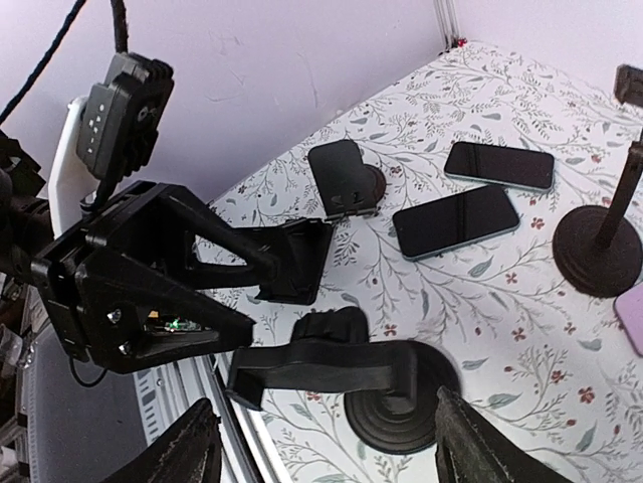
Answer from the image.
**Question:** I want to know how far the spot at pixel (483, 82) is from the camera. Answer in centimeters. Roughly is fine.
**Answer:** 52

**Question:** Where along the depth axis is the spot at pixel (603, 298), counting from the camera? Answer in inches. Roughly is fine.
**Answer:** 10

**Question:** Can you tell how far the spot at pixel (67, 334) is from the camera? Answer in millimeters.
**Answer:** 130

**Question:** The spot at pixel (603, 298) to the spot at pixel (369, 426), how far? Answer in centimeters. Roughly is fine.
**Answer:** 27

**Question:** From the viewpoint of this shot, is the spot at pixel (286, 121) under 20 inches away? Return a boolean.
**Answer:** False

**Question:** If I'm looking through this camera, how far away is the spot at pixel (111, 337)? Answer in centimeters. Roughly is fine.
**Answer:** 13

